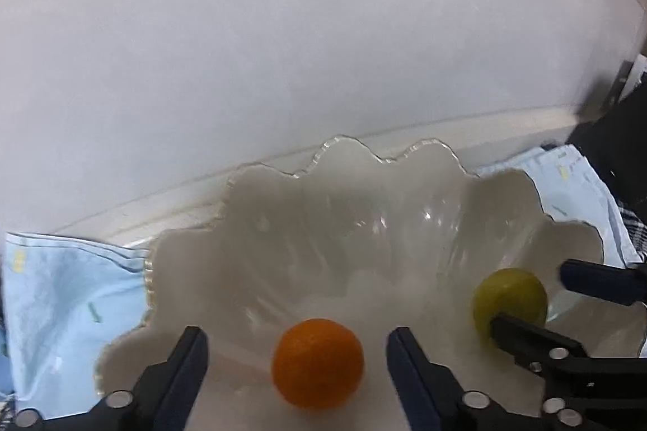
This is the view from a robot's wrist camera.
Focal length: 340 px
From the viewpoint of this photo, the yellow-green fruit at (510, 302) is 0.158 meters away.
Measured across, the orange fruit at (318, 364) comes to 0.044 meters.
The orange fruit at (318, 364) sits 0.150 meters from the camera.
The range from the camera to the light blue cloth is 0.169 meters.
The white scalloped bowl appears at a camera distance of 0.209 meters.
